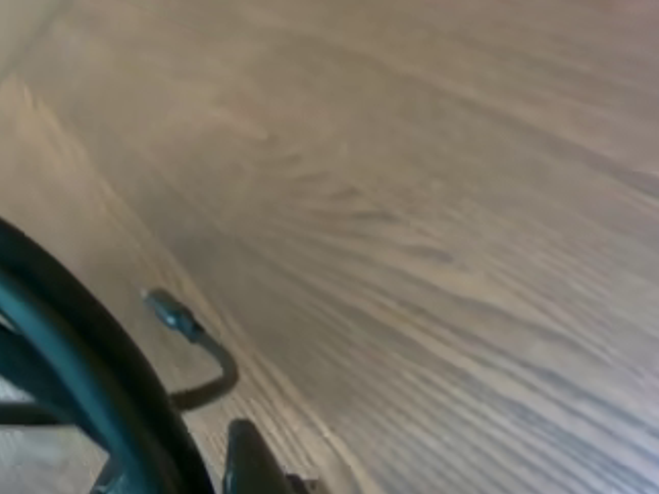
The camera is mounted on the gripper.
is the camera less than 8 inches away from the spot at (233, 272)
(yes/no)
no

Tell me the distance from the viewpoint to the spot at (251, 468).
3.0 inches

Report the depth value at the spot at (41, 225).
24.0 inches

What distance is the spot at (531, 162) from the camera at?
15.8 inches

